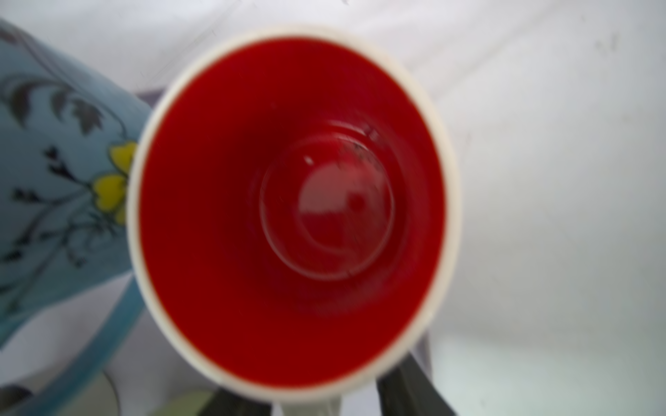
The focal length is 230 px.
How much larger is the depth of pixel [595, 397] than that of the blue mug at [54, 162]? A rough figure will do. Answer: 2 in
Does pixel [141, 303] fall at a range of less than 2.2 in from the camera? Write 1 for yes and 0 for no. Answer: 0
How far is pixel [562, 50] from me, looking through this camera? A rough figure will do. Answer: 5 in
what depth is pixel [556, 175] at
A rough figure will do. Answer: 5 in
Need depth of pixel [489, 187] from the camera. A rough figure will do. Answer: 5 in
